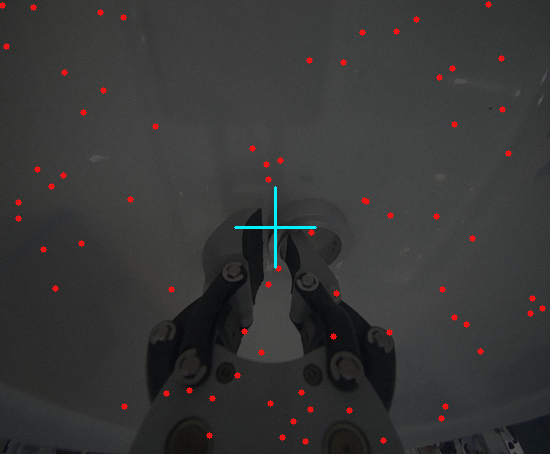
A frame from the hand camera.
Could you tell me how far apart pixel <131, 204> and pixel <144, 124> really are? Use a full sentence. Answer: The segment joining pixel <131, 204> and pixel <144, 124> has a length of 0.045 m.
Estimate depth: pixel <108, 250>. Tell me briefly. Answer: Judging by eye, pixel <108, 250> is 0.132 m from the camera.
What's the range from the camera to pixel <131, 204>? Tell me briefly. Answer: In camera coordinates, pixel <131, 204> has a depth of 0.111 m.
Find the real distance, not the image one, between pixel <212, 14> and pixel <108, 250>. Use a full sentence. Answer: The real-world distance between pixel <212, 14> and pixel <108, 250> is approximately 0.140 m.
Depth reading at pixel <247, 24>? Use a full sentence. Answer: In this image, the depth of pixel <247, 24> is roughly 0.066 m.
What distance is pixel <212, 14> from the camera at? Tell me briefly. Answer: Judging by eye, pixel <212, 14> is 0.064 m from the camera.
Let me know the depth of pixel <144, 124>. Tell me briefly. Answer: The distance between the lens and pixel <144, 124> is 0.086 m.
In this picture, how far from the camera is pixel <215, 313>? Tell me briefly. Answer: Pixel <215, 313> lies at roughly 0.074 m from the camera.
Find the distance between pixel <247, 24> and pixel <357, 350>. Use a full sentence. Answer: The direct distance between pixel <247, 24> and pixel <357, 350> works out to 0.114 m.
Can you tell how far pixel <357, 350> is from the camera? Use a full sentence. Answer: From the viewpoint of this photo, pixel <357, 350> is 0.064 m away.
